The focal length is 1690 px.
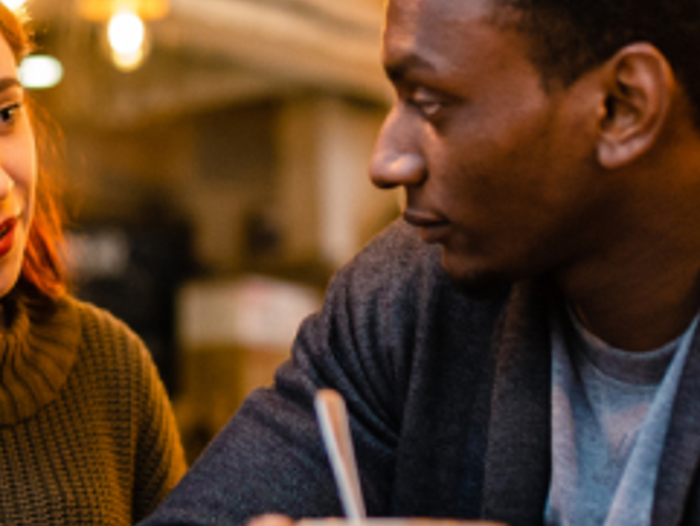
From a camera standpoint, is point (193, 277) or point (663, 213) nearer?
point (663, 213)

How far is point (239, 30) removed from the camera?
24.9ft

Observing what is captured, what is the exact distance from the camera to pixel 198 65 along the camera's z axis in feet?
28.9

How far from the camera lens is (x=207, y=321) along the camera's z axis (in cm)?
891

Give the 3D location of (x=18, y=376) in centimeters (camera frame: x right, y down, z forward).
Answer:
(-31, 11, 157)

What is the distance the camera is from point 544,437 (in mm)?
1187

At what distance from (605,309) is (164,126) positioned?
29.0 ft

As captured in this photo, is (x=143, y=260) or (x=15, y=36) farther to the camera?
(x=143, y=260)

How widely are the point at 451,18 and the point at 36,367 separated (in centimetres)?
68

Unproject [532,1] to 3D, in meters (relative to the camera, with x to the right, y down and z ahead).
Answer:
(0.11, -0.16, 1.07)

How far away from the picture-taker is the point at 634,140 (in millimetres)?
1099

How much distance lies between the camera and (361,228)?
9446 millimetres

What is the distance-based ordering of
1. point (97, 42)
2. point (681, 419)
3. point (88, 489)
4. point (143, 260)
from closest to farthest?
point (681, 419) → point (88, 489) → point (97, 42) → point (143, 260)

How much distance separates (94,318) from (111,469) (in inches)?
7.5

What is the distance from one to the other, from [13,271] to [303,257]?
307 inches

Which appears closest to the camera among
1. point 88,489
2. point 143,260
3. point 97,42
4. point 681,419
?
point 681,419

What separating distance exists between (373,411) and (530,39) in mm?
361

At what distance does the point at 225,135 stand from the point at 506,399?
869 centimetres

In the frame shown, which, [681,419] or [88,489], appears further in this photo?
[88,489]

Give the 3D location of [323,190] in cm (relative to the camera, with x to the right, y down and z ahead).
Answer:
(-15, -39, 919)

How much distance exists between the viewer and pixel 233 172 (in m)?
9.79

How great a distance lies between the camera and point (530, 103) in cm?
107

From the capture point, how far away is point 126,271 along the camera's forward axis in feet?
28.5
